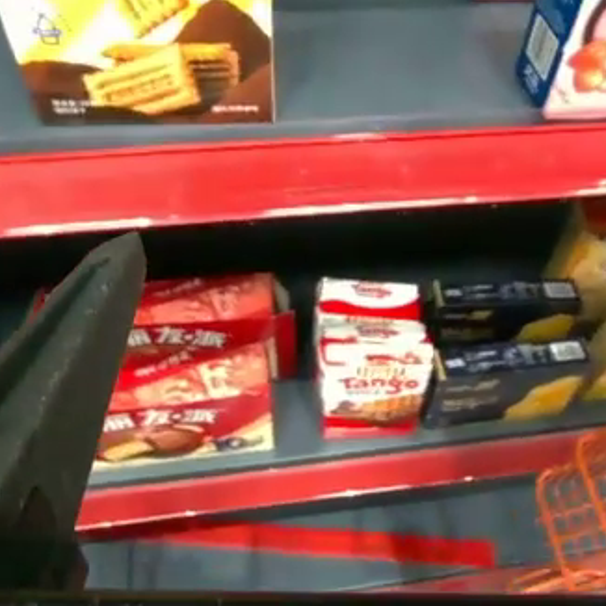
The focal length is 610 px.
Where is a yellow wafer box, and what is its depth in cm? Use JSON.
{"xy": [132, 12], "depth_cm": 26.2}
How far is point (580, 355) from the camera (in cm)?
63.9
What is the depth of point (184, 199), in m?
0.31
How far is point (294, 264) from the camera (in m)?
0.82
